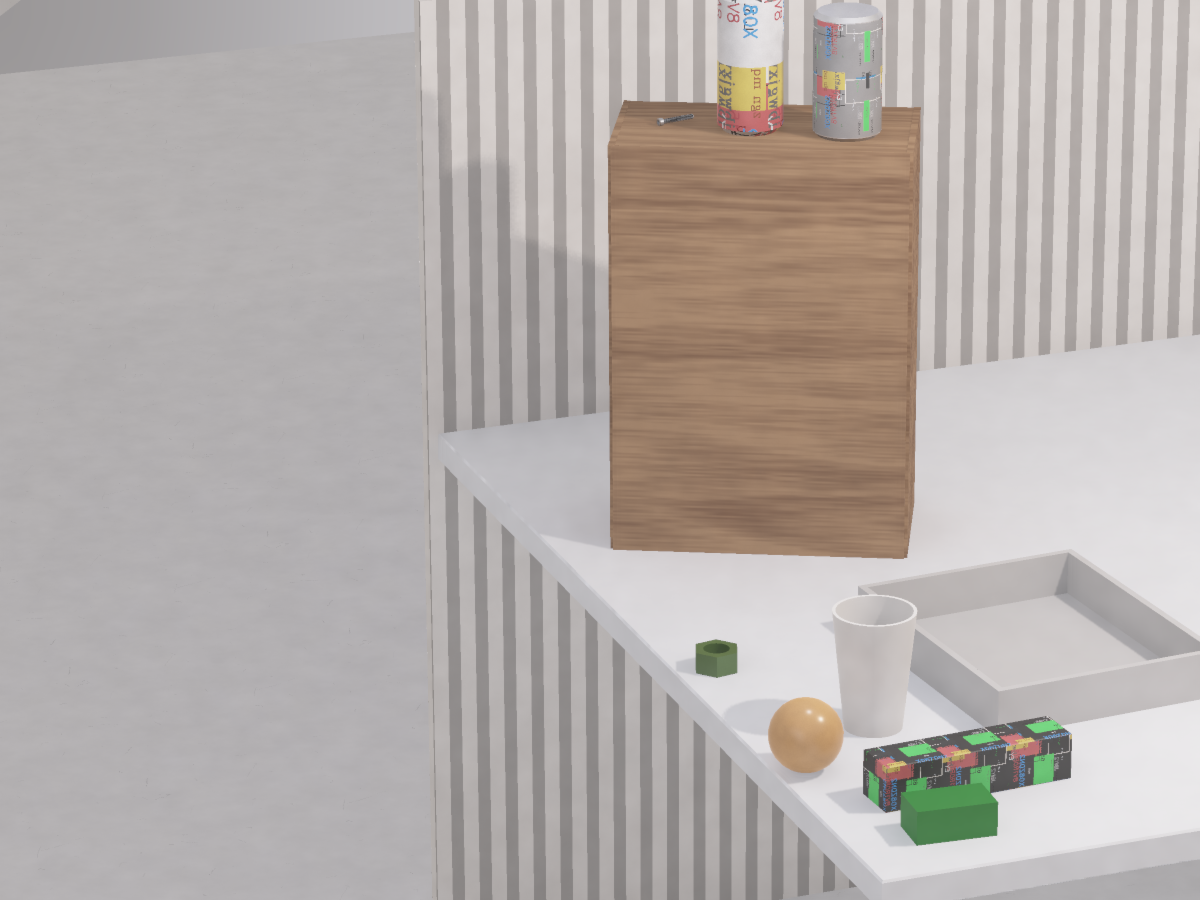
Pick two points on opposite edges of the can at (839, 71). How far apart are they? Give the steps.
Actual size ≈ 6.5 cm
Endpoints: (813, 71), (881, 72)
Size in the image = √((881 − 813)² + (72 − 71)²) = 68 px
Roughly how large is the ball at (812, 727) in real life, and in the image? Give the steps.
Actual size ≈ 6.5 cm
Endpoints: (779, 761), (832, 708)
Size in the image = √((832 − 779)² + (761 − 708)²) = 75 px
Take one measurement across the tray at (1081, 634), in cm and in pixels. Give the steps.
Actual size ≈ 24.6 cm
Endpoints: (911, 664), (1173, 618)
Size in the image = √((1173 − 911)² + (664 − 618)²) = 266 px
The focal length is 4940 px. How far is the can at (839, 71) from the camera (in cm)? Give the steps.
Distance = focal length × actual size ÷ size in the image = 4940 × 6.5 ÷ 68 = 472.2 cm
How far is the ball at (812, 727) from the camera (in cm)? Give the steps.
Distance = focal length × actual size ÷ size in the image = 4940 × 6.5 ÷ 75 = 428.1 cm
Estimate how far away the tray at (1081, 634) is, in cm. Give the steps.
Distance = focal length × actual size ÷ size in the image = 4940 × 24.6 ÷ 266 = 456.9 cm
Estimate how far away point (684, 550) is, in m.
4.84
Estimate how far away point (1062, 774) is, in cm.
431.5
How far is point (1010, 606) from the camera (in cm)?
469.0
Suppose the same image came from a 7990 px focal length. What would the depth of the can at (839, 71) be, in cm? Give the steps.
Distance = focal length × actual size ÷ size in the image = 7990 × 6.5 ÷ 68 = 763.8 cm
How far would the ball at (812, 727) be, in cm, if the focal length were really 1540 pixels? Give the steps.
Distance = focal length × actual size ÷ size in the image = 1540 × 6.5 ÷ 75 = 133.5 cm
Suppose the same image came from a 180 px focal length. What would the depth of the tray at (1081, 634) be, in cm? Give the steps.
Distance = focal length × actual size ÷ size in the image = 180 × 24.6 ÷ 266 = 16.6 cm
